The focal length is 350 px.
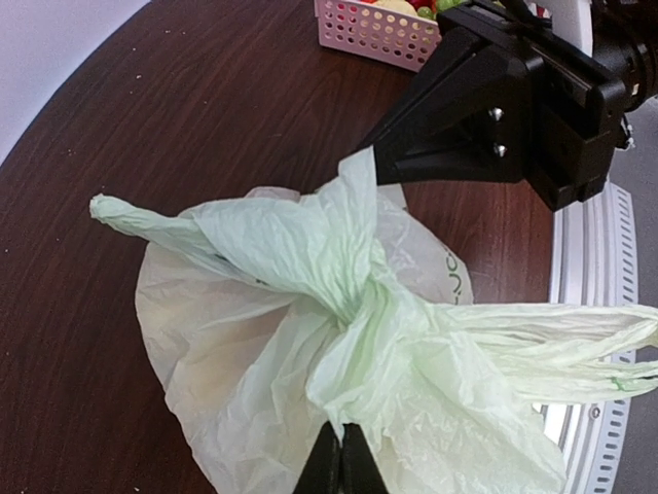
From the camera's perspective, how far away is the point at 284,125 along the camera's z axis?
1.116 ft

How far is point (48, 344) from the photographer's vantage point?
0.245 metres

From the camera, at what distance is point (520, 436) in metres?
0.108

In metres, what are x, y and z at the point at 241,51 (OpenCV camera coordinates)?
(-0.127, -0.270, 0.389)

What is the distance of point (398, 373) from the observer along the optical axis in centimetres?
11.2

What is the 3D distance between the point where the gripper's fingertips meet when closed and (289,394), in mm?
33

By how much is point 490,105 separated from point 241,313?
0.427 feet

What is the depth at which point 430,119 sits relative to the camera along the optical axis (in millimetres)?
124

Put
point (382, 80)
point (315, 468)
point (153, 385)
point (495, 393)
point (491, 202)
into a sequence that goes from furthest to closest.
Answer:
point (382, 80)
point (491, 202)
point (153, 385)
point (495, 393)
point (315, 468)

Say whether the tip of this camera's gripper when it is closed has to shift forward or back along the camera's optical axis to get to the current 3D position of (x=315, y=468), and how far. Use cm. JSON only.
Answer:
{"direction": "back", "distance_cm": 2.6}

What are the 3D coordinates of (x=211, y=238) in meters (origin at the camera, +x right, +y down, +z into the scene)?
(-0.049, -0.007, 0.127)

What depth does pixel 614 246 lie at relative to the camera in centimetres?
30.3

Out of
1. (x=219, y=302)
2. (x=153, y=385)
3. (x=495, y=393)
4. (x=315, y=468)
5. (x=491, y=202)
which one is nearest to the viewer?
(x=315, y=468)

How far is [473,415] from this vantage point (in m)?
0.108

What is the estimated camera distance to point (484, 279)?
286 millimetres

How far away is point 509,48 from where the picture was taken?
10.4 centimetres

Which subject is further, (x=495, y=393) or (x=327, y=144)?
(x=327, y=144)

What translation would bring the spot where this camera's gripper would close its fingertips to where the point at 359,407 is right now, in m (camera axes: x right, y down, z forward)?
(0.006, -0.007, 0.008)

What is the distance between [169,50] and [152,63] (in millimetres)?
31

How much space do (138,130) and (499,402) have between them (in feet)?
1.374

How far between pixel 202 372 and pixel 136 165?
27.6cm

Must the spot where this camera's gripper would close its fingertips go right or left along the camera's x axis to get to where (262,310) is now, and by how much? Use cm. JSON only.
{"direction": "left", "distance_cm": 3.2}

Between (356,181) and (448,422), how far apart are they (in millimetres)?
94

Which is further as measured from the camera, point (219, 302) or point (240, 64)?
point (240, 64)

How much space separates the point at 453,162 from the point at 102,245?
12.40 inches

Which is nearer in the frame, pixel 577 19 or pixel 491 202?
pixel 577 19

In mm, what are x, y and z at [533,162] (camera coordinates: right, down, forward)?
(89, -43, 136)
